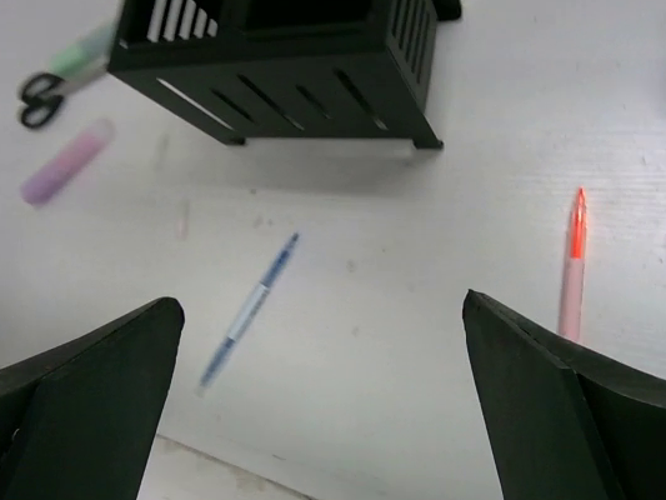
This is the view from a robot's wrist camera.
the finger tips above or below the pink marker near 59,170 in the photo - Below.
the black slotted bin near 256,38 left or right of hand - Left.
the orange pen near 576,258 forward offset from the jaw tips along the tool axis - 99 mm.
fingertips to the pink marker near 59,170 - 440 mm.
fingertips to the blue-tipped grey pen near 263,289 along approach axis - 135 mm.
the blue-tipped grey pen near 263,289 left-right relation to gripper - Left.
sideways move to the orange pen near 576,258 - Right 148 mm.
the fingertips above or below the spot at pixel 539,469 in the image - Above.
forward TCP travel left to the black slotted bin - 169 mm.
